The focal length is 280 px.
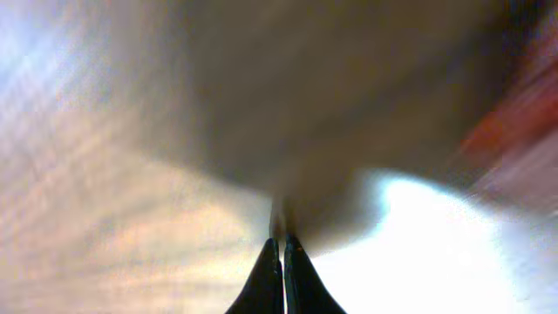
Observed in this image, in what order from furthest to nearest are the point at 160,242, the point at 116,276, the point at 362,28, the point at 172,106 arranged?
the point at 116,276
the point at 160,242
the point at 172,106
the point at 362,28

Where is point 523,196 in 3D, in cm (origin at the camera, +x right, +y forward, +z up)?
(6.0, 6.8, -1.0)

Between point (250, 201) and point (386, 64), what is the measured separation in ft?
0.185

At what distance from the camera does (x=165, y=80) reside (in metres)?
0.080

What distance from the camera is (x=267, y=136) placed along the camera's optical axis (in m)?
0.079

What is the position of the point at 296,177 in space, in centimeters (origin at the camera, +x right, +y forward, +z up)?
(0.6, 8.3, -0.6)

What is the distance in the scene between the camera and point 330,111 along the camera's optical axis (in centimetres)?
7.1

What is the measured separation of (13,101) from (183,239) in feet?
0.259

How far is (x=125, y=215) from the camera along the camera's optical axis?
0.370 ft

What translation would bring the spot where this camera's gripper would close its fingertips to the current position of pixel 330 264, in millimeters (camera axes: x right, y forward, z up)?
(18, 0, -2)

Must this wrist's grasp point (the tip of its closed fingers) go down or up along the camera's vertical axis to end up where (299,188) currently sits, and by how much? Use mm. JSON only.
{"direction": "up", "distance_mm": 25}

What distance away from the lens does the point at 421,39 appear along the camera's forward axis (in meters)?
0.059

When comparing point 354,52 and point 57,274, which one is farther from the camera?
point 57,274

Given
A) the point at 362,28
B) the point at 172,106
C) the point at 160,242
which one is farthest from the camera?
the point at 160,242

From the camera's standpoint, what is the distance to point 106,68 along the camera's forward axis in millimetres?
84

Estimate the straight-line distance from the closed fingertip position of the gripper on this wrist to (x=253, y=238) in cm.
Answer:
1.1

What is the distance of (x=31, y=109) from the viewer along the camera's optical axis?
0.330 feet

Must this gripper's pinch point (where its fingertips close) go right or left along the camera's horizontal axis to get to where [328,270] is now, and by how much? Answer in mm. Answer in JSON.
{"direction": "right", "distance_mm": 18}

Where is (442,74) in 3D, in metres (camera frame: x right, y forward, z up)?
(0.036, 0.061, 0.018)

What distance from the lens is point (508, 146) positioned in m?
0.064

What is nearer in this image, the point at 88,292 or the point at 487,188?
the point at 487,188

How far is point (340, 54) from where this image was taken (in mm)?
65

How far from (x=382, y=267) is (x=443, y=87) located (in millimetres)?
57

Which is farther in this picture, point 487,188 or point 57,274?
point 57,274

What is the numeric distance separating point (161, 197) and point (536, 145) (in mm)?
109

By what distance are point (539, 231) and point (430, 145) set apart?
3.6 cm

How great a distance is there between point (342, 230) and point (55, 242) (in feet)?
0.463
